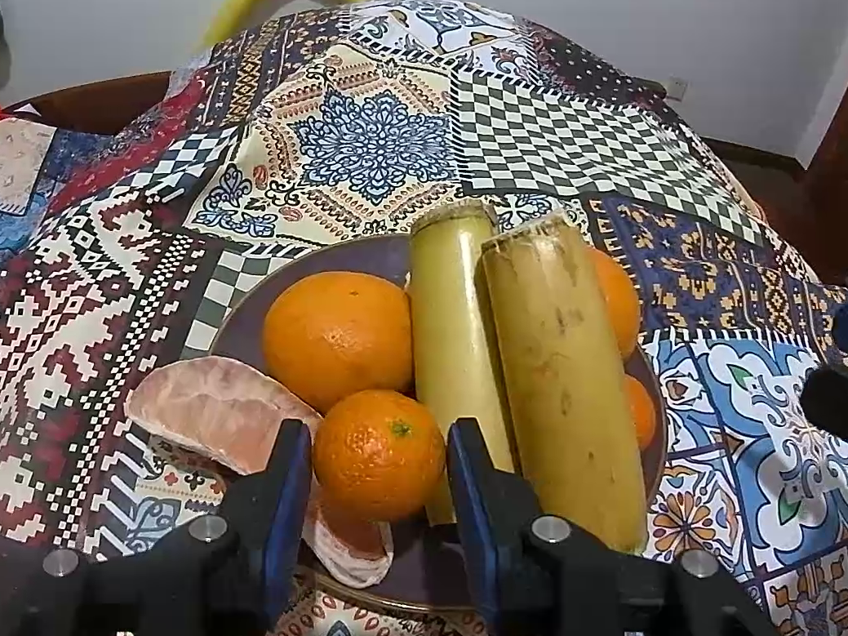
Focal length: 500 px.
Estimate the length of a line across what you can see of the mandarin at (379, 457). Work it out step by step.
Actual span ~ 3.2 cm
Endpoints: (379, 389), (379, 522)
Span in pixels = 522 - 389 = 133 px
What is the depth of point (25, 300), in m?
0.20
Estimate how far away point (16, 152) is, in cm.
61.0
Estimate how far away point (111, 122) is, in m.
0.69
